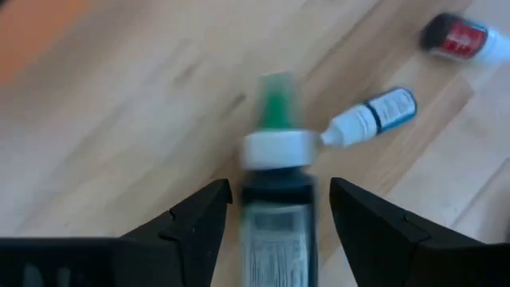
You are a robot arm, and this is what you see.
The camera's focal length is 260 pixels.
To slide the green food coloring bottle seen at (x=277, y=159) away from the blue-labelled dropper seen at (x=374, y=115), which way should I push it, right or left, from the camera's view? Format: JSON
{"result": "left"}

From the camera's view, is the claim 'the blue-labelled dropper seen at (x=374, y=115) is not left of the green food coloring bottle seen at (x=277, y=159)' mistaken? Format: JSON
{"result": "no"}

Suppose a haze effect is added that grows stronger toward the bottom of the picture; which of the blue-labelled dropper seen at (x=374, y=115) or the green food coloring bottle seen at (x=277, y=159) looks hazier? Format: JSON
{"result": "the green food coloring bottle"}

